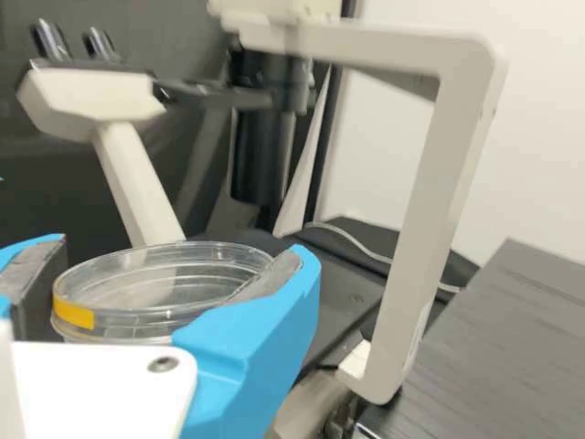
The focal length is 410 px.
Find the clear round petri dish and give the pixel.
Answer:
(165, 297)

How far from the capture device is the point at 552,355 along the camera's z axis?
364mm

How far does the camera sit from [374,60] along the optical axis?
21.6 centimetres

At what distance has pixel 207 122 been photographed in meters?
0.868

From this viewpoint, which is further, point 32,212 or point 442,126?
point 32,212

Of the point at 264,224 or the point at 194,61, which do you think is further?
the point at 264,224

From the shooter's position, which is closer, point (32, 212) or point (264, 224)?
point (32, 212)

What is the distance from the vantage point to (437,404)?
28.9 cm

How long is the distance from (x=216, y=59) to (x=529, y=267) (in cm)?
61.1

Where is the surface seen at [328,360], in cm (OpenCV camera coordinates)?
(2.6, 10.1, 29.3)

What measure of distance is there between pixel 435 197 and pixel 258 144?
13.4 centimetres

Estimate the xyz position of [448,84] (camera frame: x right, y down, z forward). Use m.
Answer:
(0.073, -0.063, 0.195)

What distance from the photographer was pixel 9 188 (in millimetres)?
603

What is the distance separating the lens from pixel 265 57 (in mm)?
270

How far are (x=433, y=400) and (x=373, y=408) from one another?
48 mm

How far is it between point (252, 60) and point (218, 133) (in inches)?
25.92

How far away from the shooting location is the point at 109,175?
16.14 inches

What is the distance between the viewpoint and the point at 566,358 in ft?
1.191
